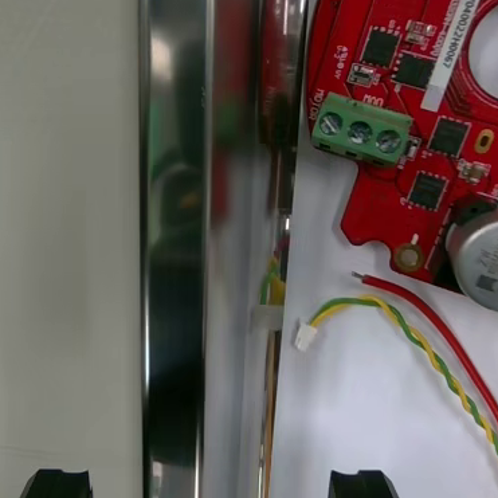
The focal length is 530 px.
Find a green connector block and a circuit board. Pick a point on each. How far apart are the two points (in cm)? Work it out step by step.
Green connector block: at (337, 124), depth ≈ 9.0 cm
Circuit board: at (389, 70), depth ≈ 9.8 cm
Gap across the image ≈ 1.7 cm
Depth gap = 9.8 − 9.0 = 0.8 cm
Straight-line distance = √(gap across the image² + depth gap²) = √(1.7² + 0.8²) = 1.9 cm
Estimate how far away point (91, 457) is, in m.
0.138
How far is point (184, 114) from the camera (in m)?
0.079
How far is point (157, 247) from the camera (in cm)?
8.5
